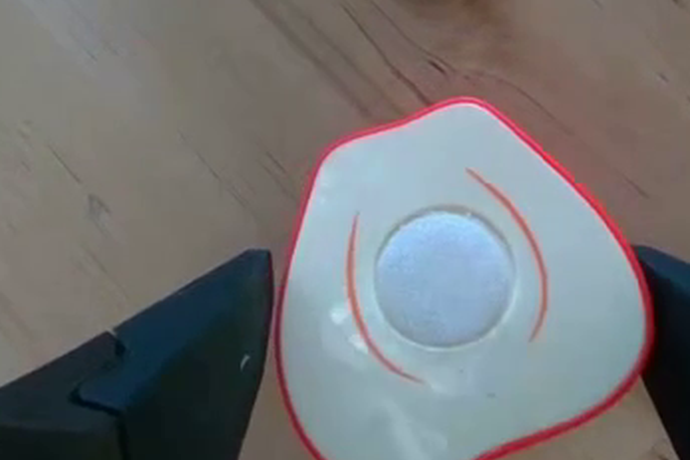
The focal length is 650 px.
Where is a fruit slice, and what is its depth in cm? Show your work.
Pixel: (466, 321)
Edges: (279, 369), (604, 213)
Size in pixels = √((604 - 279)² + (369 - 213)²) = 361 px
Actual size ≈ 5.3 cm
Depth = focal length · actual size / size in pixels = 650 · 5.3 / 361 = 9.5 cm
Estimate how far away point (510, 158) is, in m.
0.099
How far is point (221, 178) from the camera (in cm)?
12.8
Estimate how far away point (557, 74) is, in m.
0.124
